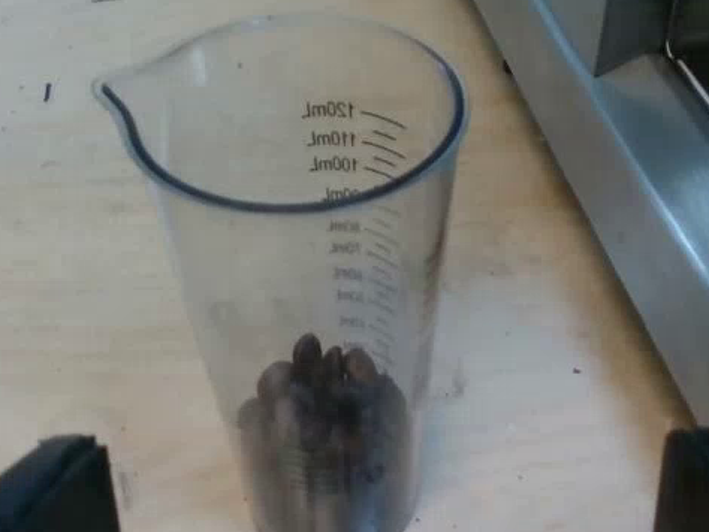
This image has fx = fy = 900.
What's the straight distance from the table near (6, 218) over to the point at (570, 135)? 180 millimetres
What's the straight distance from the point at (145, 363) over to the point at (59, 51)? 174 millimetres
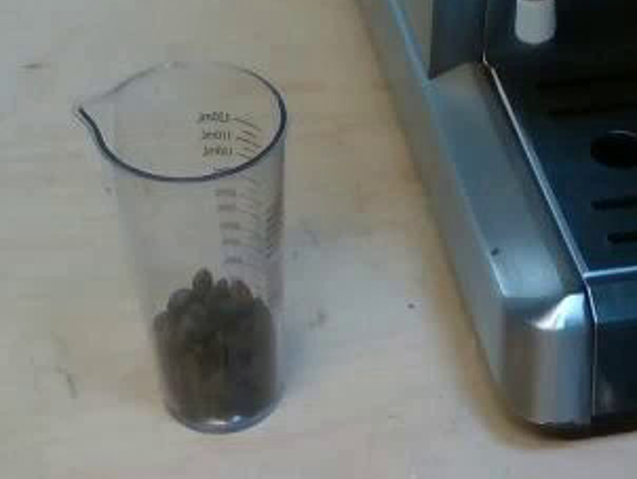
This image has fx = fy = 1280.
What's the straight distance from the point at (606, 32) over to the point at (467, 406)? 144 millimetres
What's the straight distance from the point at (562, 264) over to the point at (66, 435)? 168 millimetres
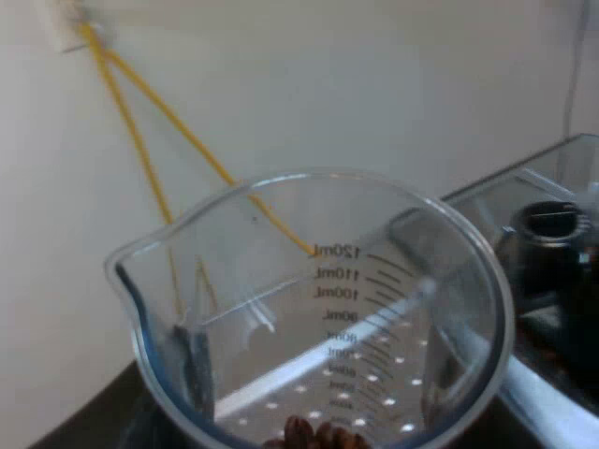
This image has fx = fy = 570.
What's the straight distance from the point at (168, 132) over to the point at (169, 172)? 68 millimetres
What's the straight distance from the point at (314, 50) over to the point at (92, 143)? 394 millimetres
